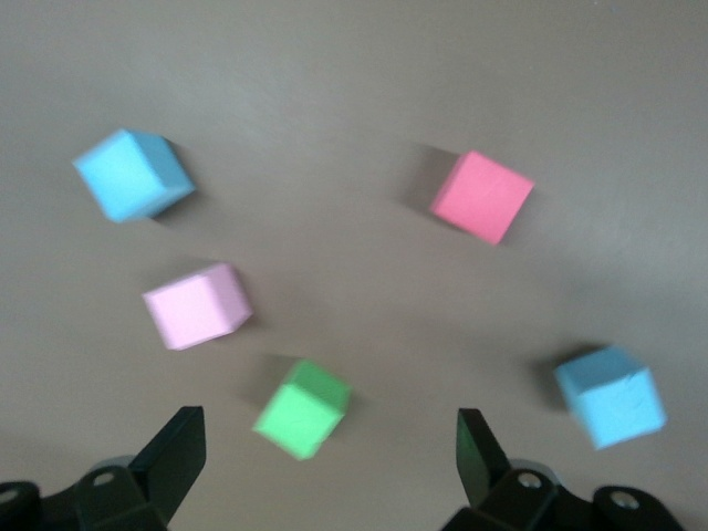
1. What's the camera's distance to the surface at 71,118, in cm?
around 43.0 cm
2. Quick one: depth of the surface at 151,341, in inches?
around 18.8 in
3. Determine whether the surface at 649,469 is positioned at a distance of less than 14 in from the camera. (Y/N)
N
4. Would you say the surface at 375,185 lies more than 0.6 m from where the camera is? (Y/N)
N
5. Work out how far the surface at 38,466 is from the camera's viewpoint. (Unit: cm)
around 52.5 cm
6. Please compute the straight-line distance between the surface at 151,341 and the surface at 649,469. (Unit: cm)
around 56.7 cm
